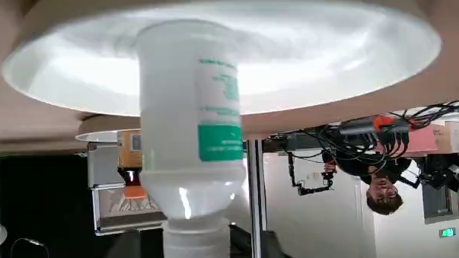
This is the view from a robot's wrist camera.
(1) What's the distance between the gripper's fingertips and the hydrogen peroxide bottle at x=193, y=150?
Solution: It measures 6.7 cm.
